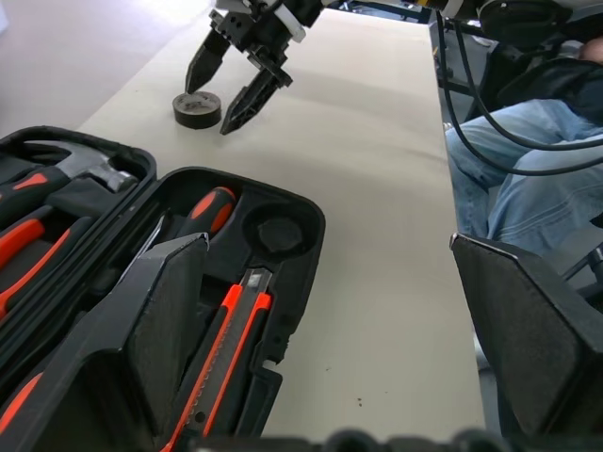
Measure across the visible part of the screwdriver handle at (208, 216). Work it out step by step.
Real size ~ 2.6 cm
Edges: (195, 205), (221, 227)
Apparent size = sqrt((221 - 195)**2 + (227 - 205)**2) = 34 px
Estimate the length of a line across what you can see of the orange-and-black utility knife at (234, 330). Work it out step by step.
Real size ~ 10.4 cm
Edges: (190, 428), (262, 269)
Apparent size = sqrt((262 - 190)**2 + (428 - 269)**2) = 175 px
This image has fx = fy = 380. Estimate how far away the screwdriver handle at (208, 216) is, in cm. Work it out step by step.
Depth = focal length * real size / apparent size = 380 * 2.6 / 34 = 29.1 cm
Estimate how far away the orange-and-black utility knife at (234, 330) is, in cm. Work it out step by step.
Depth = focal length * real size / apparent size = 380 * 10.4 / 175 = 22.6 cm
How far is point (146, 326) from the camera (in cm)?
6.4
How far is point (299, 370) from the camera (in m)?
0.235
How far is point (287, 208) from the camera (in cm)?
30.1
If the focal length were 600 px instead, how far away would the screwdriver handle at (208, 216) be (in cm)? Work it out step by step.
Depth = focal length * real size / apparent size = 600 * 2.6 / 34 = 45.9 cm
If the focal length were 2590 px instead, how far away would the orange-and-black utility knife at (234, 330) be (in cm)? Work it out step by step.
Depth = focal length * real size / apparent size = 2590 * 10.4 / 175 = 153.9 cm
